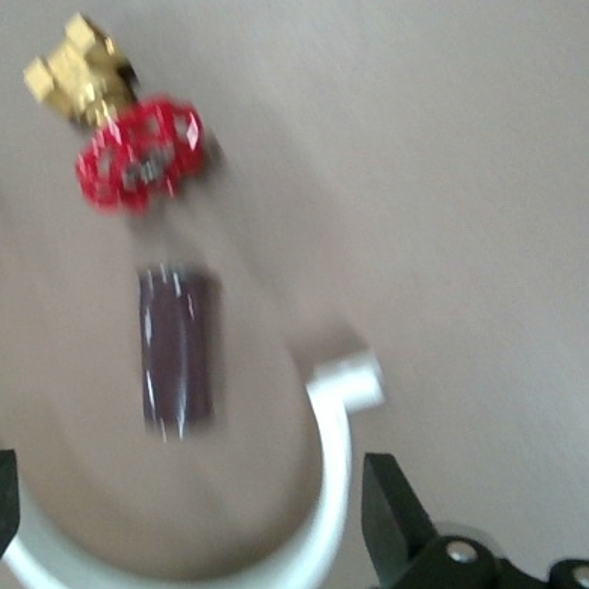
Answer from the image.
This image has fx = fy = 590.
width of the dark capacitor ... 28 mm.
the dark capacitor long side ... 66 mm.
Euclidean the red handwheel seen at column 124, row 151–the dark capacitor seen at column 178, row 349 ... 77 mm.
